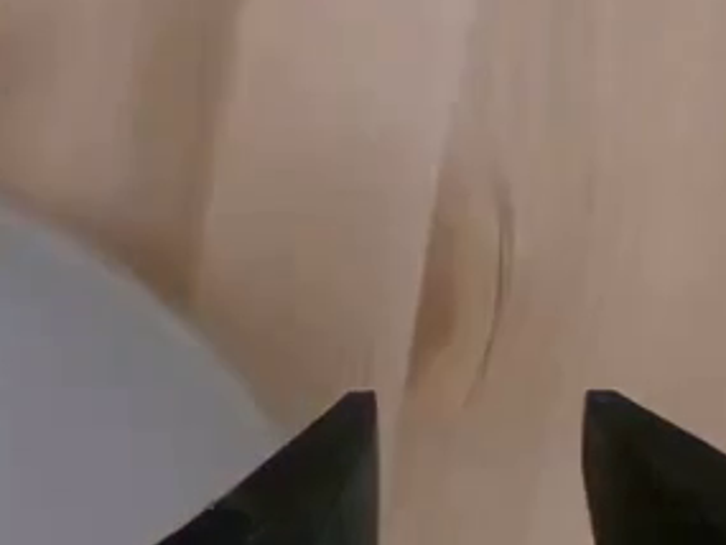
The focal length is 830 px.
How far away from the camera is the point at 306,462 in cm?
8.2

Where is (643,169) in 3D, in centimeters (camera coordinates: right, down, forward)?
(5.2, -1.9, 14.9)

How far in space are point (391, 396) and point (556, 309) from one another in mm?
34

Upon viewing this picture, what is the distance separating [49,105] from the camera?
15.0 cm

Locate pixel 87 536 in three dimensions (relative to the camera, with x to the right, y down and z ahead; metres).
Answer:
(-0.050, 0.048, 0.154)

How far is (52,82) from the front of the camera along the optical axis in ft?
0.493

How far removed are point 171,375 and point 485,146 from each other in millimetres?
70

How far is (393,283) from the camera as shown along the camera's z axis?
0.494 feet

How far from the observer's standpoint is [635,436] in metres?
0.088

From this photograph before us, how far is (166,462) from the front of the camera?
0.503 ft

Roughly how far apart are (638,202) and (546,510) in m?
0.060

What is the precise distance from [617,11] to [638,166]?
0.093 ft

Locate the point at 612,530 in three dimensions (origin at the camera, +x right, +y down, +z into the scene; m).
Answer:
(0.029, 0.030, 0.093)

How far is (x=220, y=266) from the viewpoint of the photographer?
15.1cm

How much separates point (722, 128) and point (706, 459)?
0.086 m

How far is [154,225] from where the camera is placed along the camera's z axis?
0.151 metres

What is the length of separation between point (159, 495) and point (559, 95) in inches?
4.07

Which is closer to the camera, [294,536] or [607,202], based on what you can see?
[294,536]

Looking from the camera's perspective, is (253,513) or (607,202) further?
(607,202)

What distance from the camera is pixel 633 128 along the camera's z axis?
0.487 ft
